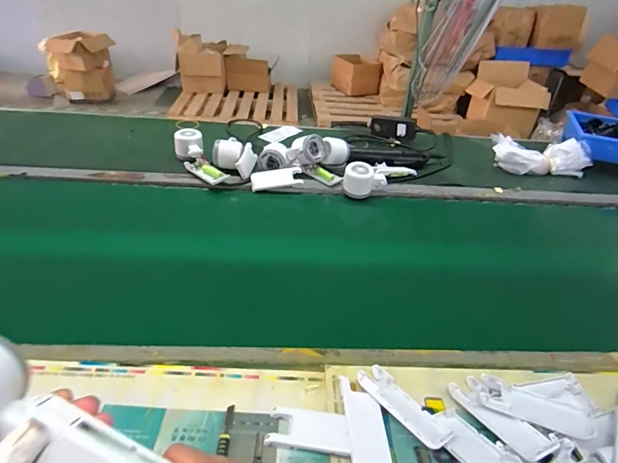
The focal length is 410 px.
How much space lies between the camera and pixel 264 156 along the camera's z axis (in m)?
0.850

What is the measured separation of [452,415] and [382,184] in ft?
1.685

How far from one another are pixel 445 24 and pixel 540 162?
0.568 m

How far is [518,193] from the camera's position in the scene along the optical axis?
2.920ft

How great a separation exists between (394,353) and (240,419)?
7.81 inches

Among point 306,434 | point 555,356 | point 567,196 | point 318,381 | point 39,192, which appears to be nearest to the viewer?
point 306,434

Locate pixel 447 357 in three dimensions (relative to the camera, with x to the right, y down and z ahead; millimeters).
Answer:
(169, 153, 499)

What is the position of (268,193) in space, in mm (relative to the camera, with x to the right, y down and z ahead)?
(-83, -77, 833)

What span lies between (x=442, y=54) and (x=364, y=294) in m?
1.204

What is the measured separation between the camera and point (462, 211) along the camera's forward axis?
822 mm

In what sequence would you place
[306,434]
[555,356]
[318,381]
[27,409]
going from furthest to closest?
[555,356], [318,381], [306,434], [27,409]

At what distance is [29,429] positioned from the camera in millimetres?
223

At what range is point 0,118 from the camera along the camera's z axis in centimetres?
97.1

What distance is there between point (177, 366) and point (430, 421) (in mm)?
279

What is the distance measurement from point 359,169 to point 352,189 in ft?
0.136

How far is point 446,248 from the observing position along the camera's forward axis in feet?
2.371

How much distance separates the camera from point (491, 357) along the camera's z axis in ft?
1.655

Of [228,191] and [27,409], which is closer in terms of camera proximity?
[27,409]

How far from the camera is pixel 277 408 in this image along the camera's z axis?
0.420 meters

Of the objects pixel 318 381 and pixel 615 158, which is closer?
pixel 318 381

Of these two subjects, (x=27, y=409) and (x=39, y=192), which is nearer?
(x=27, y=409)

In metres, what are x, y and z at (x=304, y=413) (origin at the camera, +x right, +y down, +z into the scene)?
(-0.004, 0.185, 0.416)

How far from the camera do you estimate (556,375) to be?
1.562 ft
